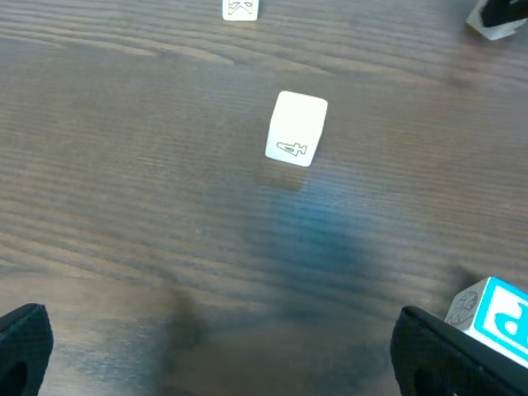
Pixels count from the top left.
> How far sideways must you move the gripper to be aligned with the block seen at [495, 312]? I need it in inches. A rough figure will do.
5 inches to the right
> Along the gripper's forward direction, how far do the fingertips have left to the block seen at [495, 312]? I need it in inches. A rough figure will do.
about 2 inches
